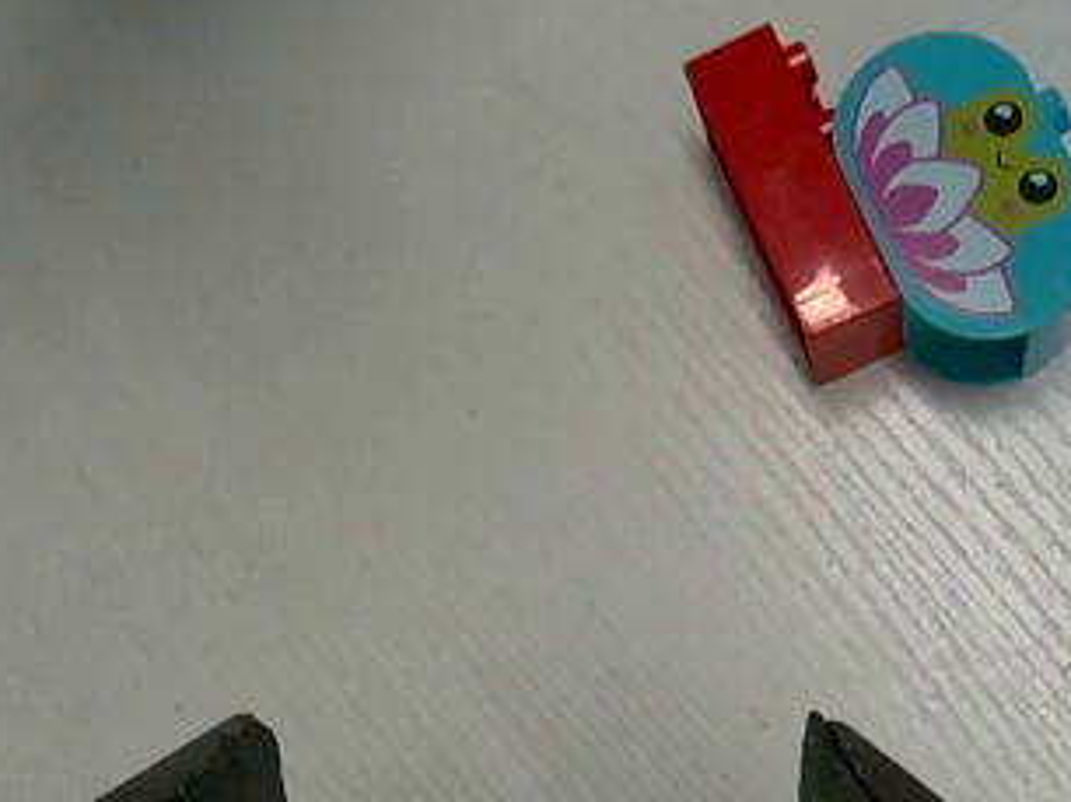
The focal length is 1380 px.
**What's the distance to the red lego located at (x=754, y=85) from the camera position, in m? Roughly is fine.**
Around 0.27 meters.

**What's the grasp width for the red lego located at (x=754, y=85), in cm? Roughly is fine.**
Just about 2 centimeters.

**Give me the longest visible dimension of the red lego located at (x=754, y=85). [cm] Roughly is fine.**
My estimate is 7 centimeters.

